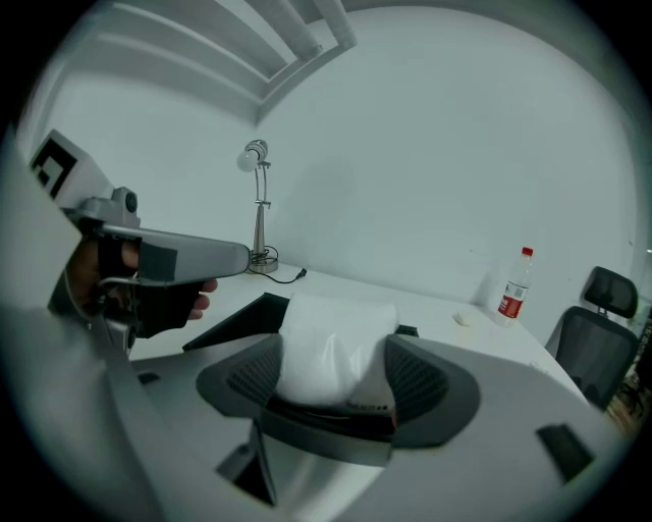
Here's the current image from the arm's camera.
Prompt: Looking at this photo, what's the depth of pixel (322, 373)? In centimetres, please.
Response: About 8 centimeters

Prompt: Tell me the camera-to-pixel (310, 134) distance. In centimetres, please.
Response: About 53 centimeters

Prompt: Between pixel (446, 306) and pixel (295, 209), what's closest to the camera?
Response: Pixel (446, 306)

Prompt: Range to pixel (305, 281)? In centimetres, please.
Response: About 50 centimeters

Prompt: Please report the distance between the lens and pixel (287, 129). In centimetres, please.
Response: About 57 centimeters

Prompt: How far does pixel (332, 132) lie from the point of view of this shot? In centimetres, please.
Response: About 50 centimeters

